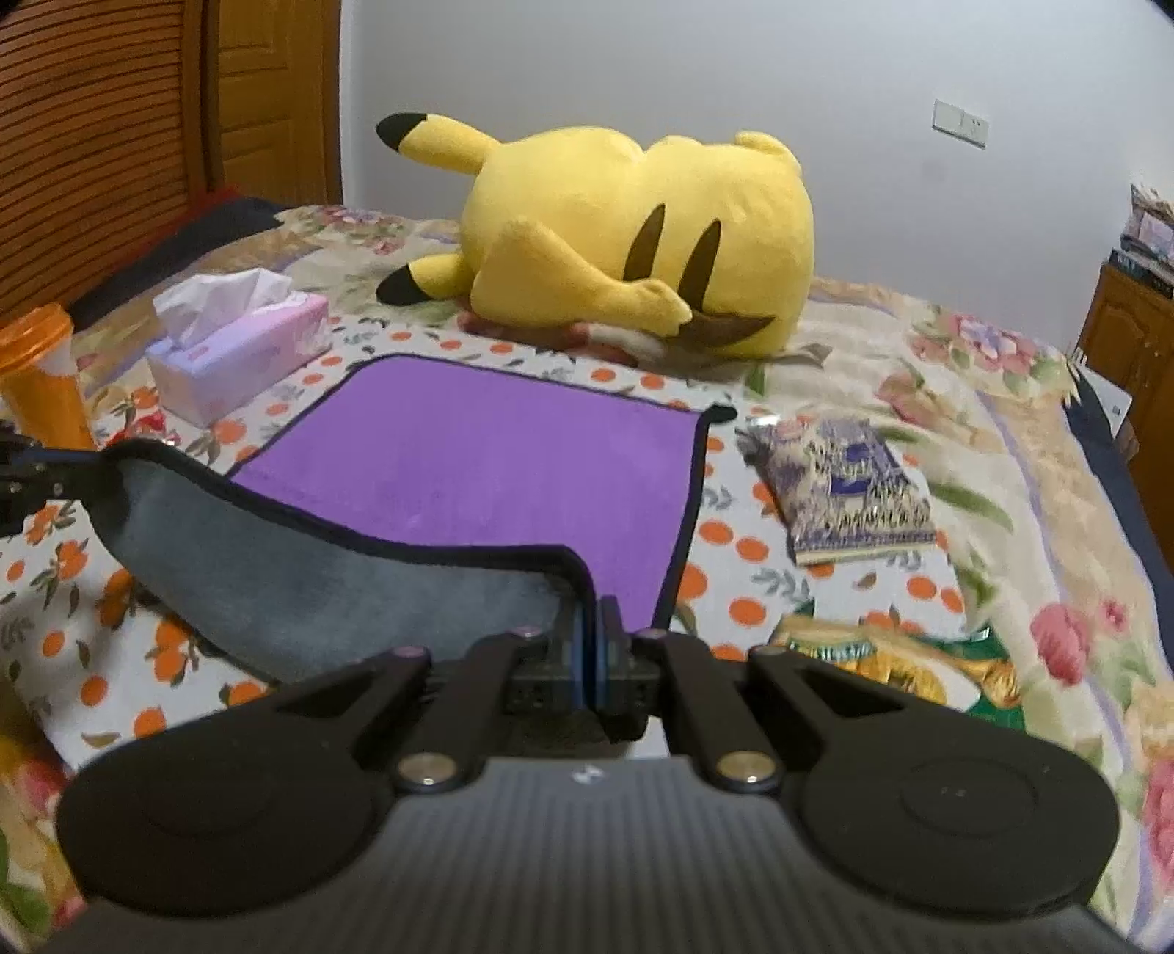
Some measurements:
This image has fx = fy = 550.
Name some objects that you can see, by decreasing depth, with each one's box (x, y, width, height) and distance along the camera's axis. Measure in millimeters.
white wall switch: [933, 100, 32, 36]; 998 mm
white wall switch: [958, 112, 31, 36]; 979 mm
yellow plush toy: [377, 113, 437, 244]; 467 mm
pink tissue box: [146, 292, 183, 135]; 343 mm

